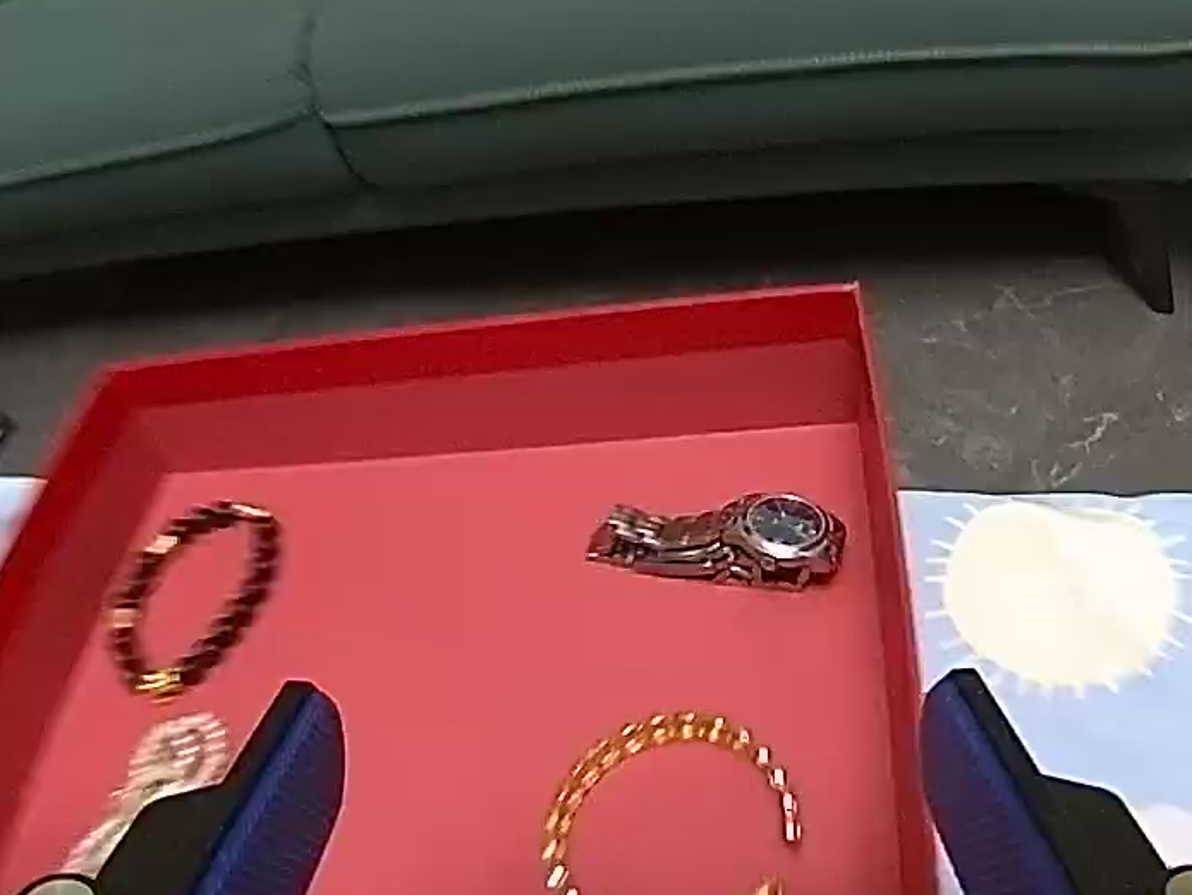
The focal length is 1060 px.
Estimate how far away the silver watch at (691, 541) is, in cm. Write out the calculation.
Actual size ≈ 7.0 cm
Endpoints: (589, 541), (845, 541)
Size in the image = 845 − 589 = 256 px
Distance from the camera = focal length × actual size / size in the image = 1060 × 7.0 / 256 = 29.0 cm
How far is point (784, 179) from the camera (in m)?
0.795
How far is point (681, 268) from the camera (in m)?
1.058
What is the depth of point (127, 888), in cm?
7.8
